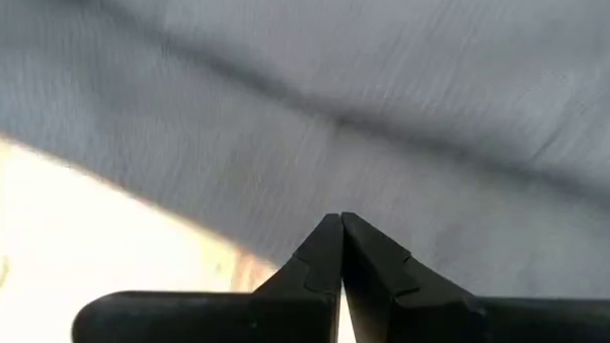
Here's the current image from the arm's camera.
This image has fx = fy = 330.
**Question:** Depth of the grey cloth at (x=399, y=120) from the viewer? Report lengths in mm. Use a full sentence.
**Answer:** From where the picture was taken, the grey cloth at (x=399, y=120) is about 156 millimeters away.

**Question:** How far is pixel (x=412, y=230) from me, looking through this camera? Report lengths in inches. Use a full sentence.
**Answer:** Pixel (x=412, y=230) sits 6.0 inches from the camera.

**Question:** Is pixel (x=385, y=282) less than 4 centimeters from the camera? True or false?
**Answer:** false

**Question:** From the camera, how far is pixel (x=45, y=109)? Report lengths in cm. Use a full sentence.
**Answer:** Pixel (x=45, y=109) sits 13.8 centimeters from the camera.

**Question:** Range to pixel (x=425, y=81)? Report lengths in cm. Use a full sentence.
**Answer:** Pixel (x=425, y=81) has a depth from the camera of 15.8 centimeters.

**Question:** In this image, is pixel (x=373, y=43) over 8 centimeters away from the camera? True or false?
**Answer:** true

